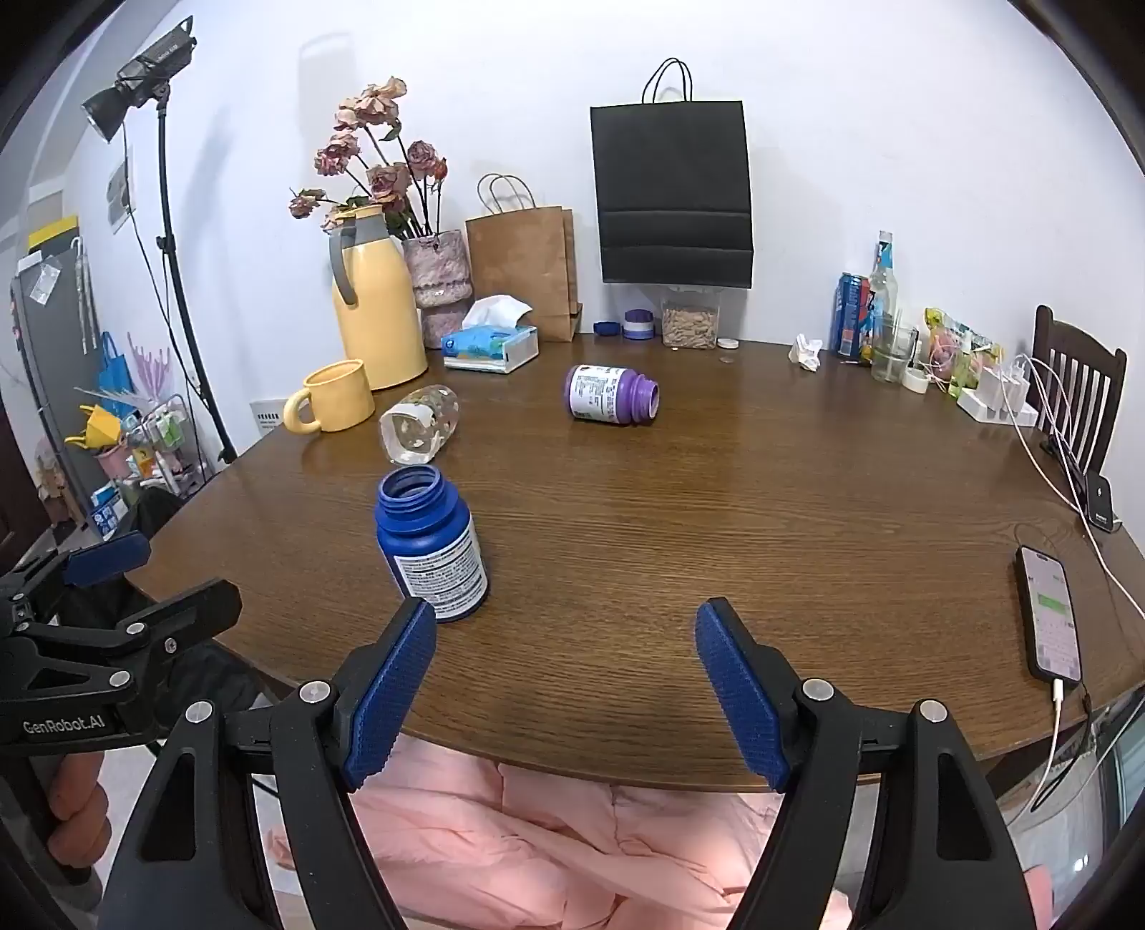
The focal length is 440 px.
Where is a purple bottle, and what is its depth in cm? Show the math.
Position in the image: (598, 392)
Endpoints: (565, 391), (658, 398)
Span in pixels = sqrt((658 - 565)^2 + (398 - 391)^2) = 93 px
True span ≈ 10.4 cm
Distance from the camera = focal length * true span / span in pixels = 440 * 10.4 / 93 = 49.2 cm
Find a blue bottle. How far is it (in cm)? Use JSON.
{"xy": [427, 537], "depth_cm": 24.6}
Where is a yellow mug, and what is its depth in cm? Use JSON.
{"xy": [340, 395], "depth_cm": 53.6}
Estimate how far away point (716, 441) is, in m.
0.457
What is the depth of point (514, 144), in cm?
65.1
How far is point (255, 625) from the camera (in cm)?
27.8
